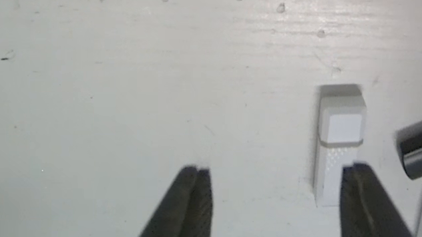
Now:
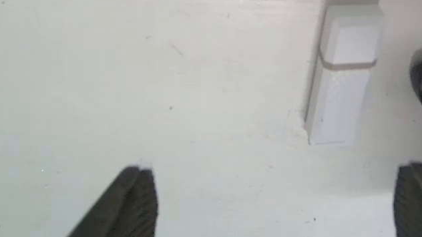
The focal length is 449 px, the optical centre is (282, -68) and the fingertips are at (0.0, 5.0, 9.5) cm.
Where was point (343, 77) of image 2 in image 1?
[337, 153]
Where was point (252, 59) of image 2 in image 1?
[266, 136]
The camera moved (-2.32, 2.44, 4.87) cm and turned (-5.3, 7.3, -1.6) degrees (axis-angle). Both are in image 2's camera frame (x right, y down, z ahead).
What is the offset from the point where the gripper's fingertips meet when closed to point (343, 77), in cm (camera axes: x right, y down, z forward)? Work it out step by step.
Same point in image 1: (337, 153)
Lens distortion: small
With the camera's turn undone = (337, 153) rotated by (5.3, -7.3, 1.6) degrees = (273, 103)
Parallax in x = 273 - 343 = -70 px
Pixels from centre = 273 - 282 = -9 px
Depth = (focal length * move right - pixels from centre * move ahead) / parallax = (449 * (-2.32) - (-9) * 4.87) / (-70) = (-1041.68 - (-43.83)) / (-70) = -997.85 / (-70) = 14.3 cm
Right of the camera: about 1.9 cm
Down from the camera: about 4.3 cm
Offset = (right, down, depth) - fingertips = (1.9, 4.3, 14.3) - (0.0, 5.0, 9.5) = (1.9, -0.7, 4.8) cm
Between the fingers? no
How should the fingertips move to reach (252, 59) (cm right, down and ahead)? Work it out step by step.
Same point in image 1: (266, 136)
Lens distortion: small
With the camera's turn undone = (266, 136) rotated by (5.3, -7.3, 1.6) degrees = (205, 89)
Parallax in x = 205 - 252 = -47 px
Pixels from centre = 205 - 282 = -77 px
Depth = (focal length * move right - pixels from centre * move ahead) / parallax = (449 * (-2.32) - (-77) * 4.87) / (-47) = (-1041.68 - (-374.99)) / (-47) = -666.69 / (-47) = 14.2 cm
Right of the camera: about -0.9 cm
Down from the camera: about 3.7 cm
Offset = (right, down, depth) - fingertips = (-0.9, 3.7, 14.2) - (0.0, 5.0, 9.5) = (-0.9, -1.3, 4.7) cm
Between the fingers? no
